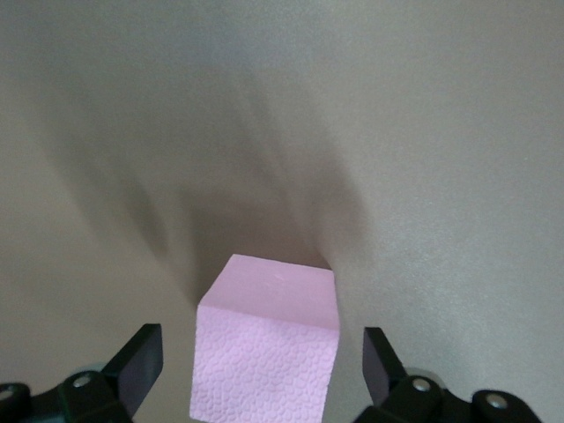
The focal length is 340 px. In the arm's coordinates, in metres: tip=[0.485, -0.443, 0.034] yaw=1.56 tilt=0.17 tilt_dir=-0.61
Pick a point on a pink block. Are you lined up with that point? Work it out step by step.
Pink block: pixel (265, 351)
Spot straight below the gripper: (263, 344)
Error right in the picture ≈ 0.005 m
Error up in the picture ≈ 0.010 m, ignoring height (the point only appears below the landing spot because of the viewpoint)
Picture right, in the arm's axes = (cos(yaw), sin(yaw)) = (cos(1.56), sin(1.56)) = (0.011, 1.000)
Picture up, in the arm's axes = (-sin(yaw), cos(yaw)) = (-1.000, 0.011)
Move = error right * picture right + error up * picture up = 0.005 * (0.011, 1.000) + 0.010 * (-1.000, 0.011) = (-0.010, 0.005) m
Target = tip + move = (0.485, -0.443) + (-0.010, 0.005) = (0.475, -0.438) m
Distance to move = sqrt((-0.010)^2 + 0.005^2) = 0.011 m
Lined up (within 0.02 m)? 0.011 < 0.02, so yes
